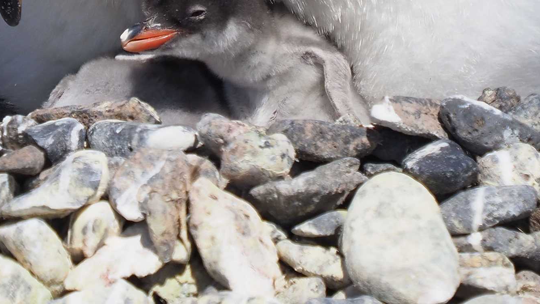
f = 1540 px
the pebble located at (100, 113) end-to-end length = 4.9 centimetres
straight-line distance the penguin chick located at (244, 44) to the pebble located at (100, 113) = 8.4 centimetres
